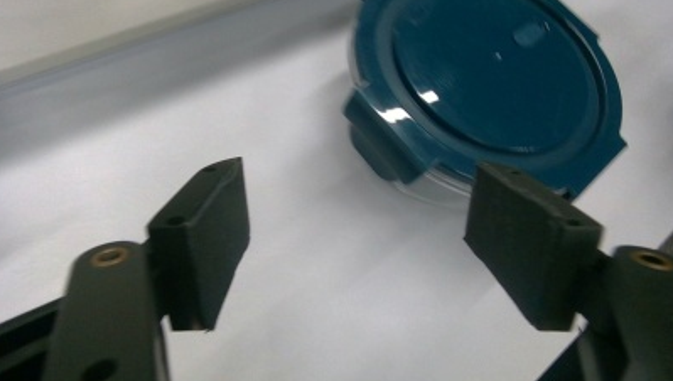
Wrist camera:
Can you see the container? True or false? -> true
